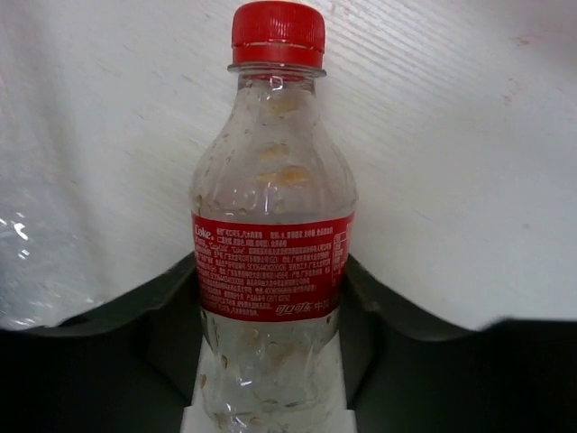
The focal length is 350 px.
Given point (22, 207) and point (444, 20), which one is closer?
point (444, 20)

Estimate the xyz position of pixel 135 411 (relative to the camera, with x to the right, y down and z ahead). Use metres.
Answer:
(-0.034, 0.042, 0.077)

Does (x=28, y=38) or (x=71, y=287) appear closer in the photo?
(x=28, y=38)

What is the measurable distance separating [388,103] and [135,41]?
0.356 feet

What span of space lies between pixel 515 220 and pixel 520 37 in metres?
0.074

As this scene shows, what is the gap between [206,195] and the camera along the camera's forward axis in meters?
0.111

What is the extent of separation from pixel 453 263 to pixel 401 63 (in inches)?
3.58

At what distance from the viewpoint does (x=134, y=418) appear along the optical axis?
3.06 inches

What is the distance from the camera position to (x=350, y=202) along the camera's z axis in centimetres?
12.3

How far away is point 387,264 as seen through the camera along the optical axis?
0.540ft

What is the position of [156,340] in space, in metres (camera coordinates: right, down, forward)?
(-0.032, 0.029, 0.086)

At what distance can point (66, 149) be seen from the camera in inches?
6.31

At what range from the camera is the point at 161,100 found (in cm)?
15.2

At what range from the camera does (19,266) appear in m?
0.177

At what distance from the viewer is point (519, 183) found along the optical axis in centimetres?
15.1

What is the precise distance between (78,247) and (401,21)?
177 mm

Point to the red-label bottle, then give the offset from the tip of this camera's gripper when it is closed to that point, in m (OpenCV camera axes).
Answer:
(270, 225), offset (0.001, -0.015, -0.044)

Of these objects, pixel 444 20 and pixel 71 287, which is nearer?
pixel 444 20
